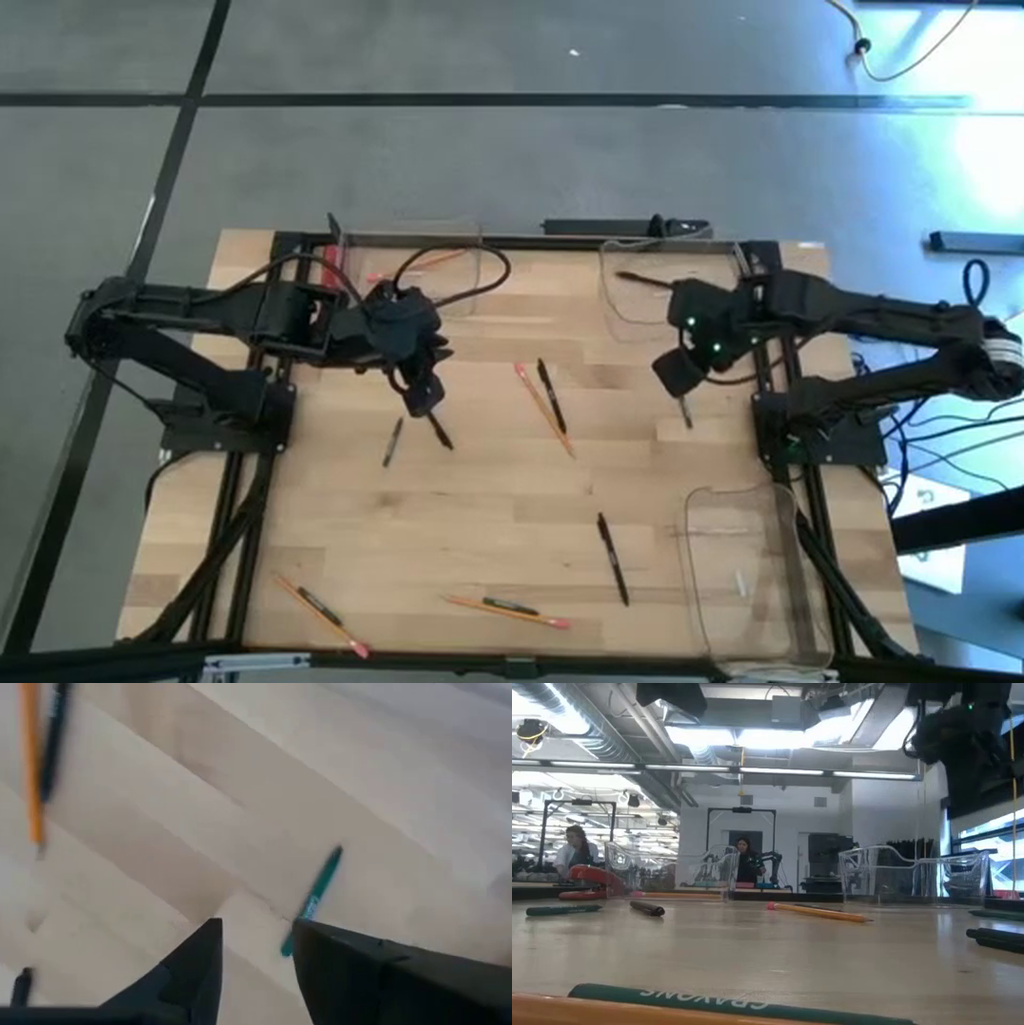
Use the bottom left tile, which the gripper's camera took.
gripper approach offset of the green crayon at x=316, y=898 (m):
0.123
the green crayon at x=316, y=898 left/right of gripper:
right
